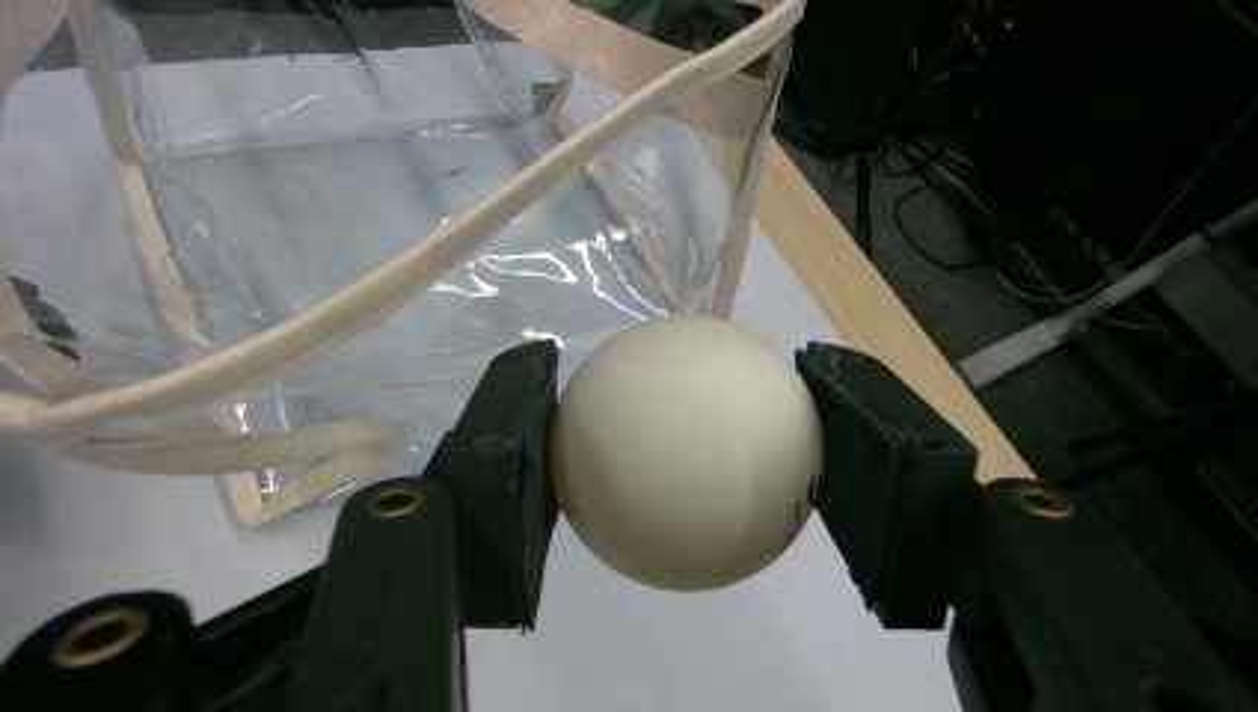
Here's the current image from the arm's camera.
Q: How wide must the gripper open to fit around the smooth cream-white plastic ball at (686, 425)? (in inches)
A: 1.4 inches
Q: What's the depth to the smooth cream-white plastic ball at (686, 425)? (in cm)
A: 8.2 centimeters
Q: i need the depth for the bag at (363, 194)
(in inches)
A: 14.0 inches
